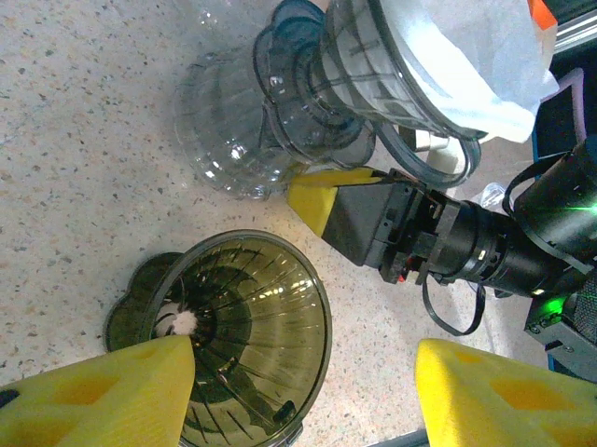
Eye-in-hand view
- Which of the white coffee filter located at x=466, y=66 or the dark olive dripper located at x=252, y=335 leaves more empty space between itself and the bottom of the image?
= the white coffee filter
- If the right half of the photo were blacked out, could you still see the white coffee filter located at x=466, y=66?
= no
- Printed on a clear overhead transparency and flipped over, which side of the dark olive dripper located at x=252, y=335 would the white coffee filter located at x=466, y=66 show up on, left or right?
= left
